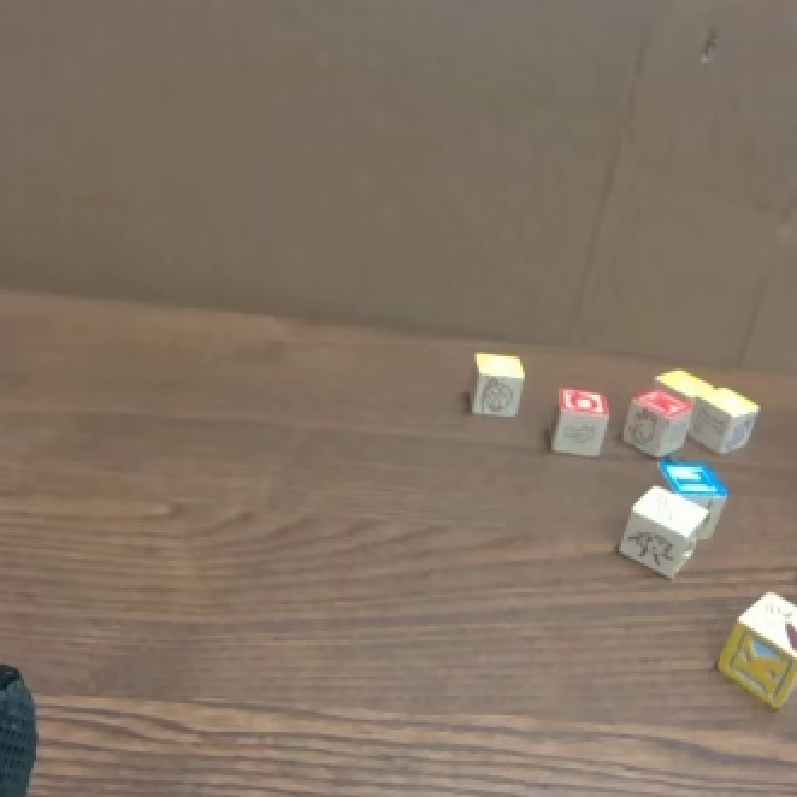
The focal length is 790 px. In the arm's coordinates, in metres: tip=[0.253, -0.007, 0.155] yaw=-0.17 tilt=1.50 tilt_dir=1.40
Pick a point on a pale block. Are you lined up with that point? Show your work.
Pale block: pixel (581, 424)
Where the gripper would land if it went straight down: below the picture
Offset right in the picture ~ 0.112 m
Offset up in the picture ~ 0.349 m
Picture right, in the arm's axes = (cos(yaw), sin(yaw)) = (cos(-0.17), sin(-0.17)) = (0.986, -0.169)
Picture up, in the arm's axes = (-sin(yaw), cos(yaw)) = (0.169, 0.986)
Move = offset right * picture right + offset up * picture up = 0.112 * (0.986, -0.169) + 0.349 * (0.169, 0.986) = (0.169, 0.325) m
Target = tip + move = (0.253, -0.007) + (0.169, 0.325) = (0.422, 0.318) m
Distance to move = sqrt(0.169**2 + 0.325**2) = 0.366 m
Lined up (within 0.02 m)? 0.366 >= 0.02, so no
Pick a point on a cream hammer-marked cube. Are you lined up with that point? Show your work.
Cream hammer-marked cube: pixel (665, 518)
Where the gripper would land if it went straight down: below the picture
Offset right in the picture ~ 0.136 m
Offset up in the picture ~ 0.249 m
Picture right, in the arm's axes = (cos(yaw), sin(yaw)) = (cos(-0.17), sin(-0.17)) = (0.986, -0.169)
Picture up, in the arm's axes = (-sin(yaw), cos(yaw)) = (0.169, 0.986)
Move = offset right * picture right + offset up * picture up = 0.136 * (0.986, -0.169) + 0.249 * (0.169, 0.986) = (0.176, 0.223) m
Target = tip + move = (0.253, -0.007) + (0.176, 0.223) = (0.429, 0.216) m
Distance to move = sqrt(0.176**2 + 0.223**2) = 0.284 m
Lined up (within 0.02 m)? 0.284 >= 0.02, so no
